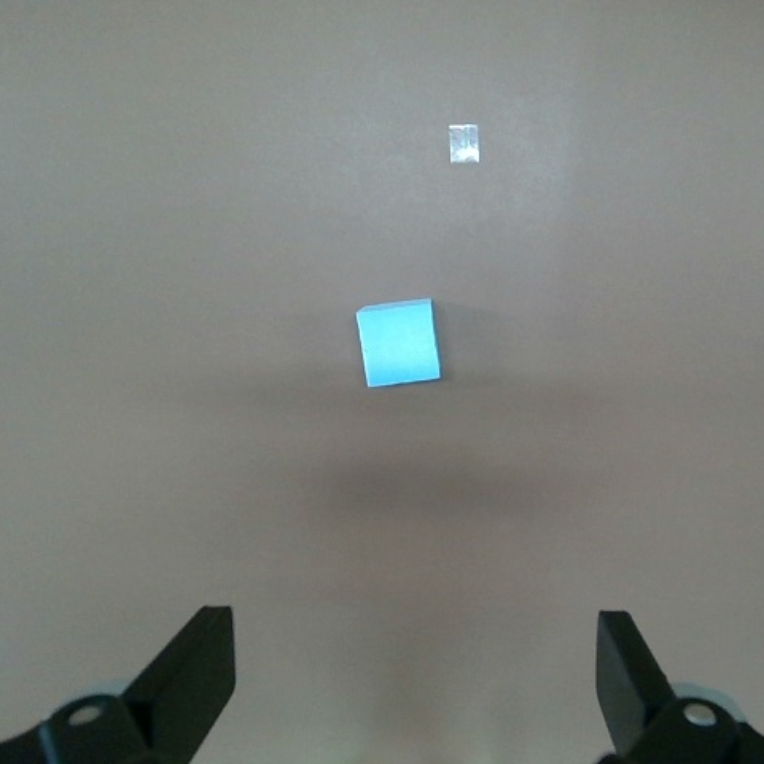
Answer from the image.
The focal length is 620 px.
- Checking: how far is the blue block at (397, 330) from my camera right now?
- Roughly 50.4 cm
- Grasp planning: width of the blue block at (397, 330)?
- Roughly 6.0 cm
